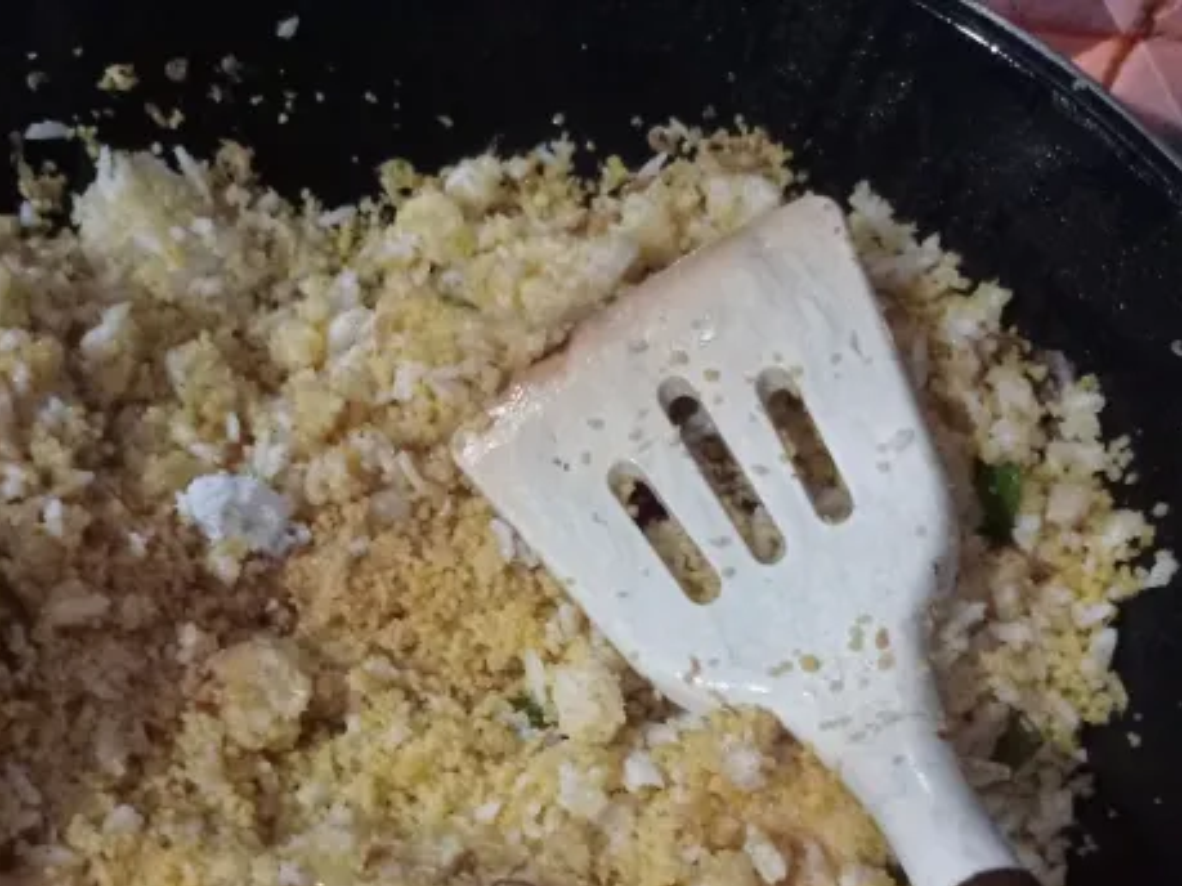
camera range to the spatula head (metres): 0.43
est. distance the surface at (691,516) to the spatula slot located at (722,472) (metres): 0.02
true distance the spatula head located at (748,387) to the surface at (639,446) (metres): 0.02
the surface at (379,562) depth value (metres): 0.44
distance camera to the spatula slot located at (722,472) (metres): 0.44
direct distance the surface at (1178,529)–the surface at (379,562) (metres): 0.13
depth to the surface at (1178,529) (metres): 0.43
